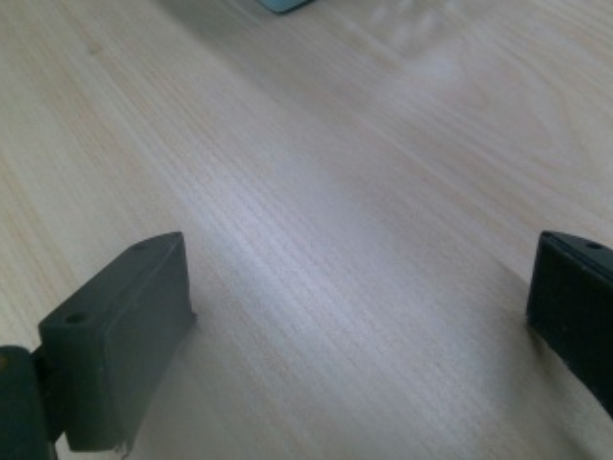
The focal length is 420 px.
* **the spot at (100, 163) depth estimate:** 12.8 centimetres
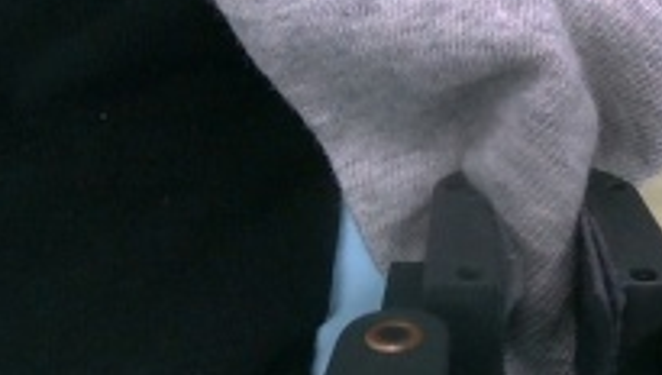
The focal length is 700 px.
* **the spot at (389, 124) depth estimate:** 9.7 centimetres
